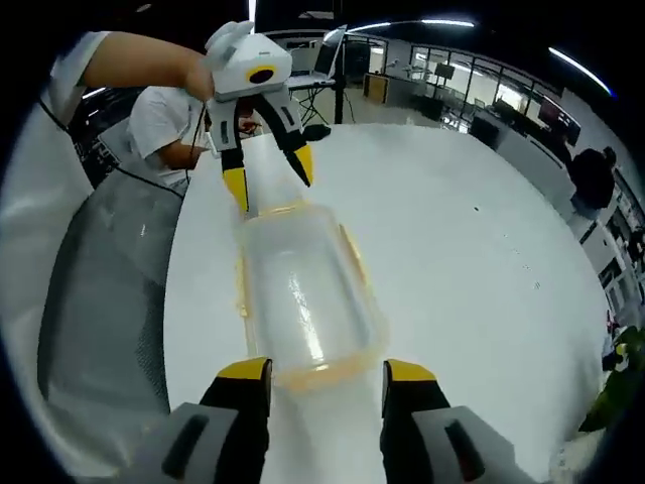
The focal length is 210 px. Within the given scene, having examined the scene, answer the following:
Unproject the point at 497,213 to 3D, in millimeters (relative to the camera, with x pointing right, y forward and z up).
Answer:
(402, 361, 101)

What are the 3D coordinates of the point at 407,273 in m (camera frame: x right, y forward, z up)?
(0.113, 0.269, -0.022)

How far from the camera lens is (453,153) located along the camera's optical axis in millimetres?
537

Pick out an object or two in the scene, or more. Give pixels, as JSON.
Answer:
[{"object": "grey mesh chair", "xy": [106, 292]}]

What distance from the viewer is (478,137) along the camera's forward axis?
2.726 m

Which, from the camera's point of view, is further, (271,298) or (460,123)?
(460,123)

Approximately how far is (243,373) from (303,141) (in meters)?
0.232

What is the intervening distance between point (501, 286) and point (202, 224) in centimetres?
51.7

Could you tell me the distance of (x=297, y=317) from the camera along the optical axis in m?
0.234

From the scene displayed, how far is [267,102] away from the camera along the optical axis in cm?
18.6

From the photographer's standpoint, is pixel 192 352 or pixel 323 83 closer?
pixel 192 352

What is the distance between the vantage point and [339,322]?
0.231 metres

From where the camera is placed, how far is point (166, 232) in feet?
1.062

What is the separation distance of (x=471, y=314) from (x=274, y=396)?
262mm

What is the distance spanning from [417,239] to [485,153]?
2.328ft

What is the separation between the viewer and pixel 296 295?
0.251m

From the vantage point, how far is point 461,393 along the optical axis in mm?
168

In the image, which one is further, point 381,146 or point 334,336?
point 381,146
